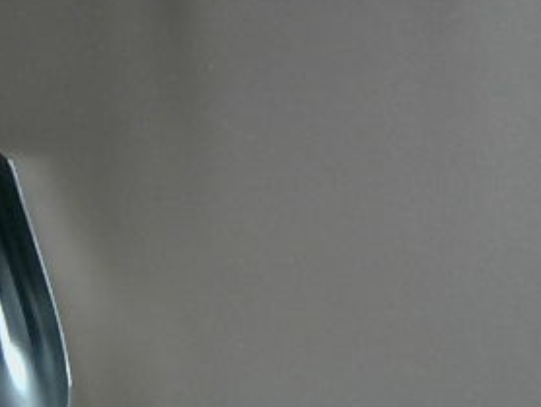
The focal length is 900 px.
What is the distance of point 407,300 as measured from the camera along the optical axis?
1.212 feet

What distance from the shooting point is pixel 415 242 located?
0.369 meters

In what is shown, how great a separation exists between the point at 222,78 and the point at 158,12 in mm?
38

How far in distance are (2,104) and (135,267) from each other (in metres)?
0.085

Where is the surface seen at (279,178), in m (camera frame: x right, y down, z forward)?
(0.004, -0.010, 0.368)

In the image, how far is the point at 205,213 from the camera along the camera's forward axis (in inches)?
14.47

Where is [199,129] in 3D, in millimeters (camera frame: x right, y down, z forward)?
(-29, -30, 367)

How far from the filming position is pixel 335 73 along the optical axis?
367 mm

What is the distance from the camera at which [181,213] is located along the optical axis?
1.206 feet

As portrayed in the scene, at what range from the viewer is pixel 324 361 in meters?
0.370

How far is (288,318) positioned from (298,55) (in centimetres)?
10.7

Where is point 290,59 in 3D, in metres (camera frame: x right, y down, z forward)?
(0.008, -0.059, 0.367)

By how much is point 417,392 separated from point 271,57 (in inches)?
5.86

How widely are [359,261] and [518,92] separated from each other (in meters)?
0.096

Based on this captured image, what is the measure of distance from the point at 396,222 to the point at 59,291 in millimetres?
139

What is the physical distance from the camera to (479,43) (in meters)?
0.367

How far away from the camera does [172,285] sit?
1.208 ft

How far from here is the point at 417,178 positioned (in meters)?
0.368
